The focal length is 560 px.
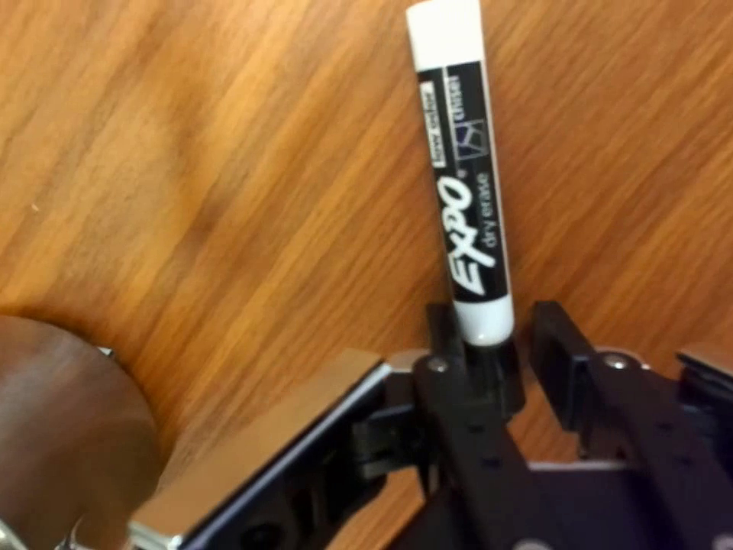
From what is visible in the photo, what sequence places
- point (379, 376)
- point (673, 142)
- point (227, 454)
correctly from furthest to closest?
point (673, 142) > point (379, 376) > point (227, 454)

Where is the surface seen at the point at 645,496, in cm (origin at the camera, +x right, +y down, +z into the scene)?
(4.2, 3.4, 8.2)

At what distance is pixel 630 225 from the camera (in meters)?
0.16

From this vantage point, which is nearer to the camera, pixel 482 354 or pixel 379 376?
pixel 379 376

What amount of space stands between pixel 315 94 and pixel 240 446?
10.1 cm

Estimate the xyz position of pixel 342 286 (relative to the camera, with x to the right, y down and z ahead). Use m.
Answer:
(-0.007, 0.004, 0.177)

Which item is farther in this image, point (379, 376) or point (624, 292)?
point (624, 292)

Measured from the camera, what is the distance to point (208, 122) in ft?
0.54

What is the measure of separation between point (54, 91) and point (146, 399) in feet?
0.32

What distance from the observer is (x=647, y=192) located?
0.16m

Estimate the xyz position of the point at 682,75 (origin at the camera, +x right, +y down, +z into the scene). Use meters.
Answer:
(0.088, -0.056, 0.151)

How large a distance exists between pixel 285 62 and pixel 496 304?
0.09 meters

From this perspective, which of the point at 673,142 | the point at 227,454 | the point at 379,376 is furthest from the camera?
the point at 673,142

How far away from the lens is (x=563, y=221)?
16.5cm

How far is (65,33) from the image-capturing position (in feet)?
0.52

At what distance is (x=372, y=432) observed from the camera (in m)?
0.12

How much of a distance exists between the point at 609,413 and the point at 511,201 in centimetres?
7.8

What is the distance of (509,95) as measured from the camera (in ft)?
0.51

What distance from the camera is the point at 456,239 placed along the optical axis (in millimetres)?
152

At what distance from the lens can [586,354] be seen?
0.418ft

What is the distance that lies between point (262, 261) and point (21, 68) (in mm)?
84

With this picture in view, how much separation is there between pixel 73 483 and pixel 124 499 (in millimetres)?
26
